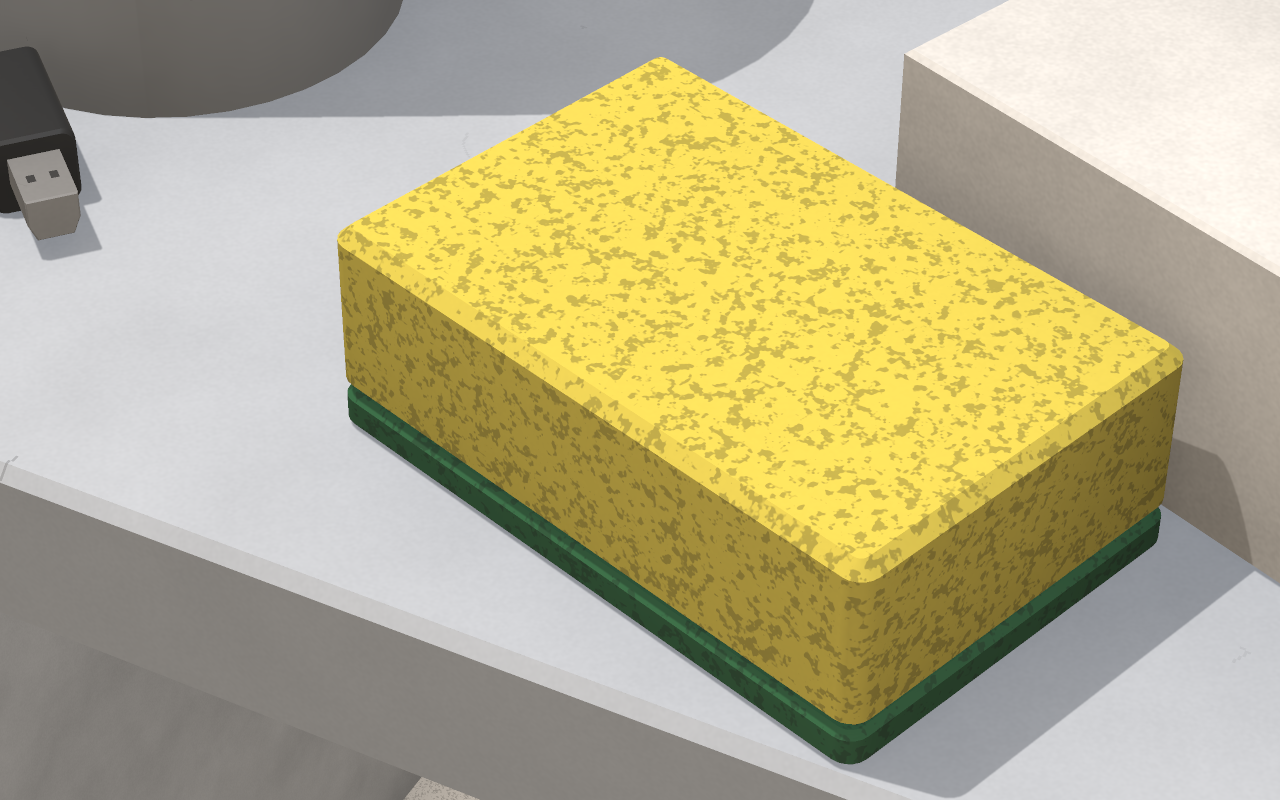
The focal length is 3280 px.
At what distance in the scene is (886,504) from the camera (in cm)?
39.4

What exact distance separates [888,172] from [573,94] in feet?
0.175

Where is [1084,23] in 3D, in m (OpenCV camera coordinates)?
(0.061, -0.052, 0.450)

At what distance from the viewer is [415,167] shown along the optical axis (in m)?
0.505

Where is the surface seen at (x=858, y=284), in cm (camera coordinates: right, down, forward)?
(2.9, -1.5, 42.8)

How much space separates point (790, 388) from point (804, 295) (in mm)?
19

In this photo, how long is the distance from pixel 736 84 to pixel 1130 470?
127 millimetres

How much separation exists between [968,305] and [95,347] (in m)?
0.129

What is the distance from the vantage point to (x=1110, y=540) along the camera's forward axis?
1.402 ft

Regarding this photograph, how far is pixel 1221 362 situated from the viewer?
0.423m

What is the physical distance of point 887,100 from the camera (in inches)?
20.49

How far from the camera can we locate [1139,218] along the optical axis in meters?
0.423

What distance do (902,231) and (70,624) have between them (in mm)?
130

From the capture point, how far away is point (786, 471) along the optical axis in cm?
39.9

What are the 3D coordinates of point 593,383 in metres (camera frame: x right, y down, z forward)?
(-0.006, -0.002, 0.412)

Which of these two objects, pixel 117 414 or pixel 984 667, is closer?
pixel 984 667

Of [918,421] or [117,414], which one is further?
[117,414]

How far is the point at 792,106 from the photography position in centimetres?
51.9

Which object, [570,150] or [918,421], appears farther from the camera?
[570,150]

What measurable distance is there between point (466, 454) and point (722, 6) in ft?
0.432

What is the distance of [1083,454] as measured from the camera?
410 mm
